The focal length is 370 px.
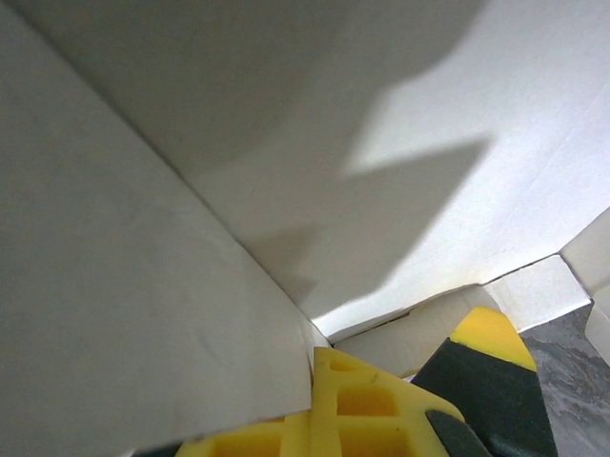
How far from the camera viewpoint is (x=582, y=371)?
0.724 feet

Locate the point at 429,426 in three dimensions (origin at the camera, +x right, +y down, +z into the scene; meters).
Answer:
(0.019, 0.031, 0.058)

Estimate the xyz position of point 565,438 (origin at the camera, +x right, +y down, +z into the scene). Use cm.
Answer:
(20.3, 16.4, 28.8)

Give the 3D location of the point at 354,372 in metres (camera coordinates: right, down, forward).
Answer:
(0.010, 0.030, 0.078)

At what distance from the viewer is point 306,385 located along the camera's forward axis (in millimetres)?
71

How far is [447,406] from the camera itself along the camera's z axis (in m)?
0.06

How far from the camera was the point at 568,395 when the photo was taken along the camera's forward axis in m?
0.25

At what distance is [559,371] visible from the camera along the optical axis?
0.809 feet

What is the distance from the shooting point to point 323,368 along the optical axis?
0.08 m

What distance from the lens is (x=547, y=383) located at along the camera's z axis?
27.3 cm

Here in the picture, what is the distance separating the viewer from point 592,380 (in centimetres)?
21.6

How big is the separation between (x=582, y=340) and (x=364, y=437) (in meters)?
0.21

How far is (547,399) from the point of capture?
287 millimetres
